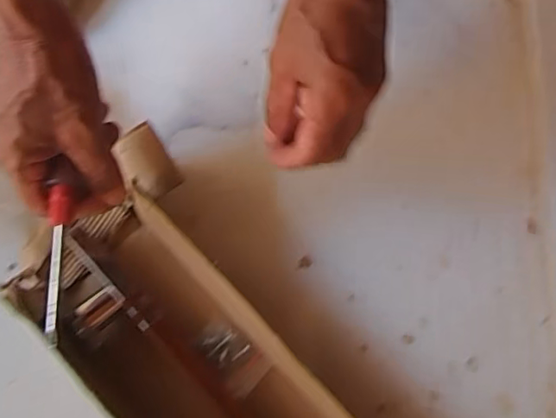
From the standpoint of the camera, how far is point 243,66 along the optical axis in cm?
49.9

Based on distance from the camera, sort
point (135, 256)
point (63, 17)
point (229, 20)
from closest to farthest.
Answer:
point (63, 17), point (135, 256), point (229, 20)

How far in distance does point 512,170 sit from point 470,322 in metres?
0.14

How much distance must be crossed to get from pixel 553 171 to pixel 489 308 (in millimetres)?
134

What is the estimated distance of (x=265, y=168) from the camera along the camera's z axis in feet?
1.56

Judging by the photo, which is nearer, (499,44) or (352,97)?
(352,97)

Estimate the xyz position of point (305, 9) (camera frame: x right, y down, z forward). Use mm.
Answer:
(16, -119, 332)

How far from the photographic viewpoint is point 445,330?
43.9 cm

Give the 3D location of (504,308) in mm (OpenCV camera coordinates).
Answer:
(183, 80, 447)

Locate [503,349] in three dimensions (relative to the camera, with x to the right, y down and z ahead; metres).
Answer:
(0.179, 0.111, 0.440)

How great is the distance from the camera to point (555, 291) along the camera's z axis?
445 mm

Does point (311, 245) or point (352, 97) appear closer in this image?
point (352, 97)

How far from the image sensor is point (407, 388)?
0.42m

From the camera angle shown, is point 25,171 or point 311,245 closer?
point 25,171

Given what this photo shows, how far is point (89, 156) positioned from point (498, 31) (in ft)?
1.29

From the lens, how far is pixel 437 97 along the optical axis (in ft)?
1.67

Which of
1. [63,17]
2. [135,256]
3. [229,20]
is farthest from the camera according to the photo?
[229,20]

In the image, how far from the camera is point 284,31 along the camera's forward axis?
0.35 meters

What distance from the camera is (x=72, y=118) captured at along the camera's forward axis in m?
0.32

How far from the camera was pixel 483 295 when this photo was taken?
1.473ft

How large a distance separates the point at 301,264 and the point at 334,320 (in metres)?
0.05

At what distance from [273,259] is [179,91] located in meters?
0.17

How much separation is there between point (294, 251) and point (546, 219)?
8.41 inches
